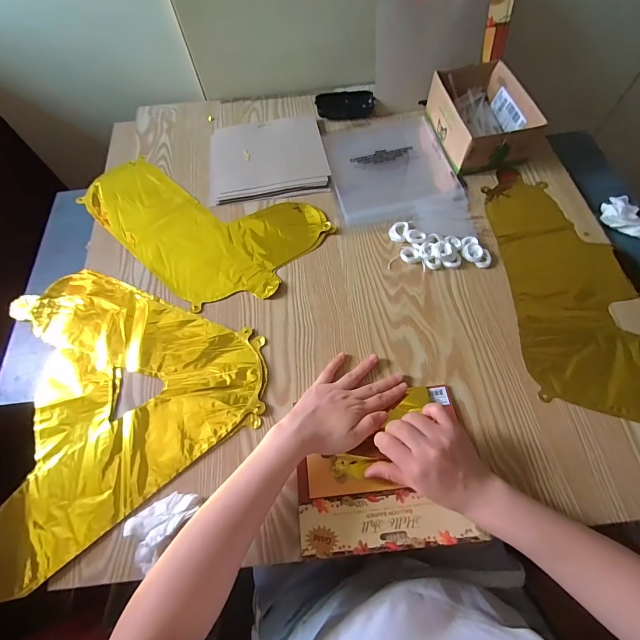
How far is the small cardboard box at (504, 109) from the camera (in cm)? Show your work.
Edge pixels: (434, 132), (536, 104)
Physical size ≈ 17.9 cm
Size in the image = √((536 - 434)² + (132 - 104)²) = 106 px
Focal length ≈ 340 px
Distance = focal length · physical size / size in the image = 340 · 17.9 / 106 = 57.4 cm
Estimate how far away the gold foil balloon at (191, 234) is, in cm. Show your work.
Edge pixels: (89, 187), (316, 248)
Physical size ≈ 38.9 cm
Size in the image = √((316 - 89)² + (248 - 187)²) = 235 px
Distance = focal length · physical size / size in the image = 340 · 38.9 / 235 = 56.3 cm
